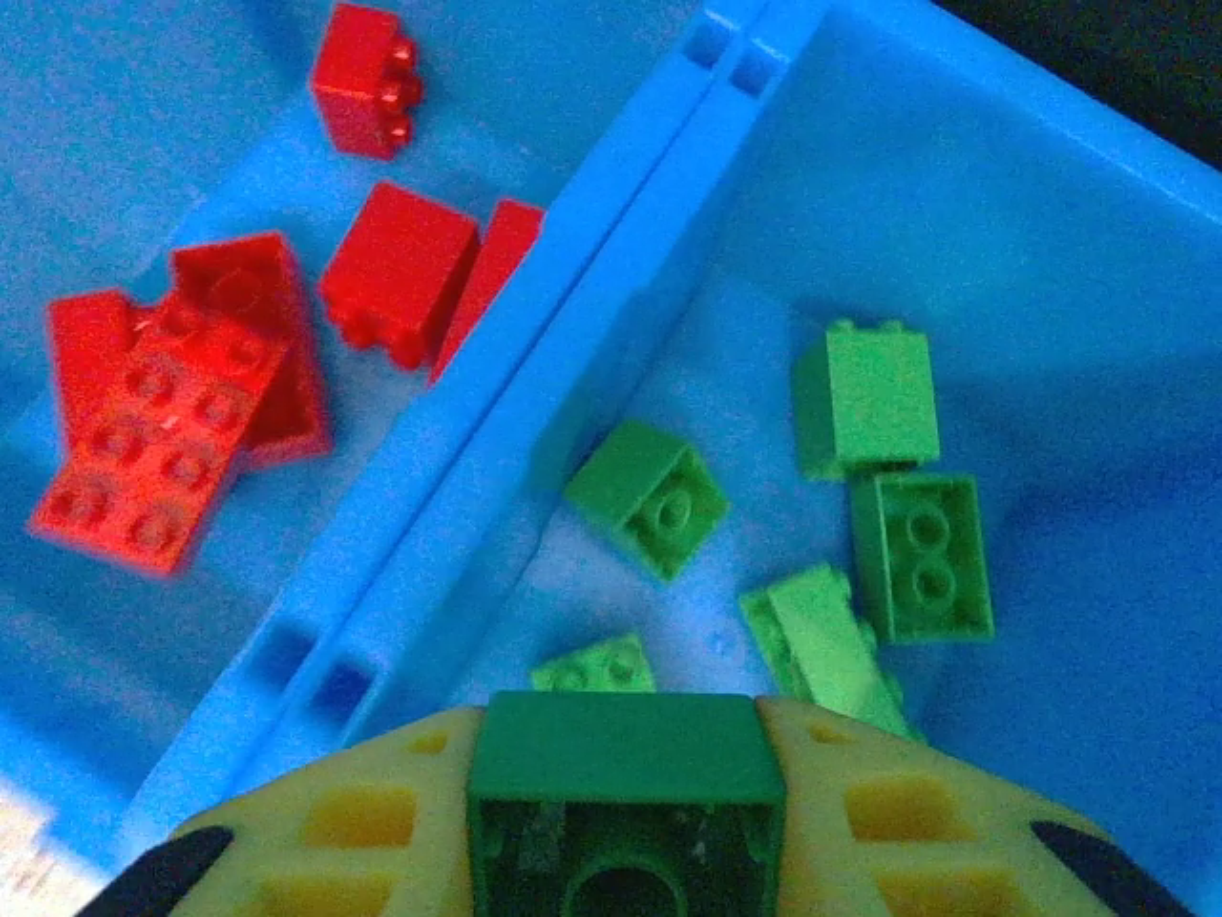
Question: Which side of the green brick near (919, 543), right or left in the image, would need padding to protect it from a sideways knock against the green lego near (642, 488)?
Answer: left

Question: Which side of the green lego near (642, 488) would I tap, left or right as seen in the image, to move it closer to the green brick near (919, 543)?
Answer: left

